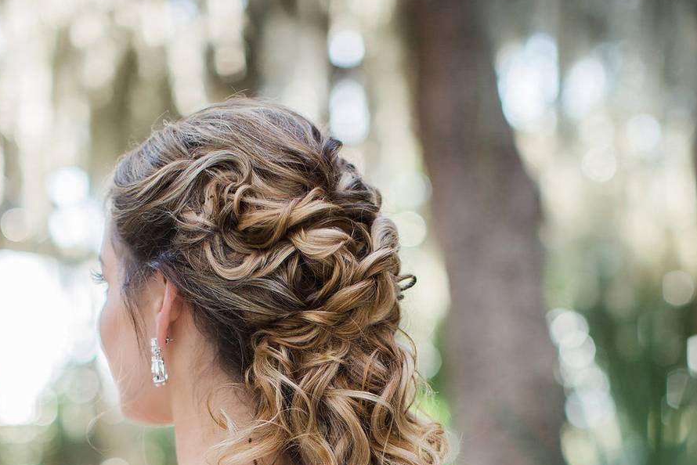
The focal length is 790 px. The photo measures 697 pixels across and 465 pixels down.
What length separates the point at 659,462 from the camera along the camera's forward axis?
9.43 feet

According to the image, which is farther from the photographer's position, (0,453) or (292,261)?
(0,453)

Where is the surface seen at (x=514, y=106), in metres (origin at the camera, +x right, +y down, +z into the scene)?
(0.69, -0.52, 3.29)

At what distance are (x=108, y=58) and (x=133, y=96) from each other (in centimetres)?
22

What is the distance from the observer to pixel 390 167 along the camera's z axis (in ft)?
12.8

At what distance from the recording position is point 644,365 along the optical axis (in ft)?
10.0

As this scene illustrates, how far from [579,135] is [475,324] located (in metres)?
0.96

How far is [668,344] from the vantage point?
3.14 m

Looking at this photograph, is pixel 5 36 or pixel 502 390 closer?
pixel 502 390

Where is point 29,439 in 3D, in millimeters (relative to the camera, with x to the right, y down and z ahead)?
(-1950, 1265, 4840)

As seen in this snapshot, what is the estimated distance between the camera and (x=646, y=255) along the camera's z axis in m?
3.42

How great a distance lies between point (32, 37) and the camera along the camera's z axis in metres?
3.55

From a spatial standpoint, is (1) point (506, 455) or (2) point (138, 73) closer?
(1) point (506, 455)

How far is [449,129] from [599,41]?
2.42ft

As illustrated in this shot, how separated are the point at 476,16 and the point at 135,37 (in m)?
1.58

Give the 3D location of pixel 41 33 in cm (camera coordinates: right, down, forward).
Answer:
(-138, -90, 356)

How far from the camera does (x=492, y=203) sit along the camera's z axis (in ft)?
10.1

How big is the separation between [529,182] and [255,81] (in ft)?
4.58

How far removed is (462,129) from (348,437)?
85.7 inches

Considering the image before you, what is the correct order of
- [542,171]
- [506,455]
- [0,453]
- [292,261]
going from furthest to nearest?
[0,453] → [542,171] → [506,455] → [292,261]

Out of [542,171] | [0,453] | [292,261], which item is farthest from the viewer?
[0,453]

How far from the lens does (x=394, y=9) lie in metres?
3.39

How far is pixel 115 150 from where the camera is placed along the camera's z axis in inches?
150
